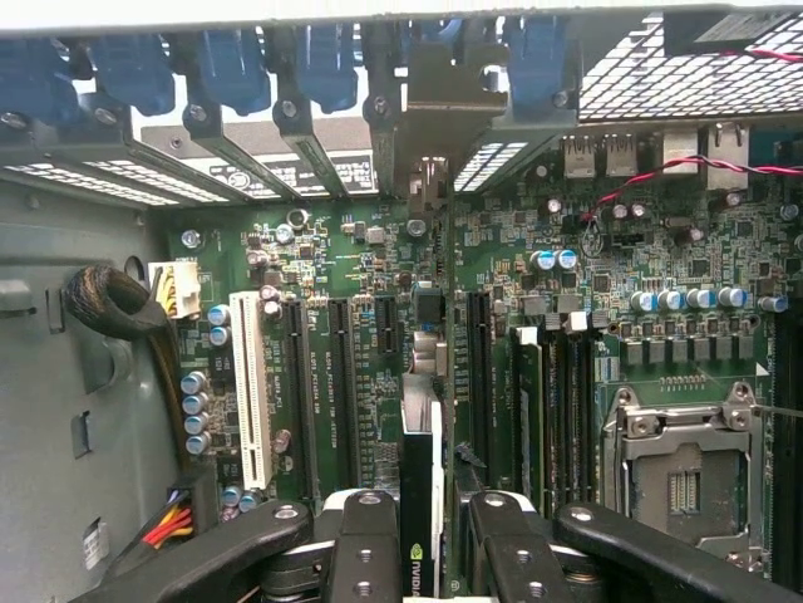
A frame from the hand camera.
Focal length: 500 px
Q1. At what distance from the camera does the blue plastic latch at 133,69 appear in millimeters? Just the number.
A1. 97

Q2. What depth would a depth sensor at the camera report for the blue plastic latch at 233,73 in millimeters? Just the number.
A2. 97

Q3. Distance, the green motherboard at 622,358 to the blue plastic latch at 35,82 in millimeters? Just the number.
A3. 227

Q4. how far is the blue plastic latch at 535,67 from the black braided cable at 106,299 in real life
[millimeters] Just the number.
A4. 145

